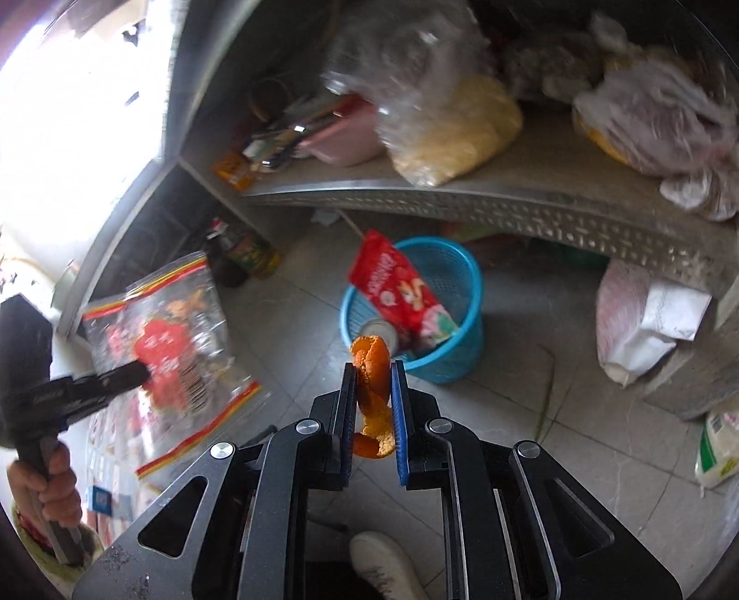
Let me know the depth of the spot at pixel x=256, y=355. About 37.3in from the camera.
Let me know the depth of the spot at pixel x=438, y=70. About 8.2in from the camera.
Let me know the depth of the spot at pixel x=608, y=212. About 7.5in from the camera.
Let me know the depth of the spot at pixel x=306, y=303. About 37.3in from the camera.
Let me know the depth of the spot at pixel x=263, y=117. About 34.8in from the camera.
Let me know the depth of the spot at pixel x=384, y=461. About 21.5in from the camera.
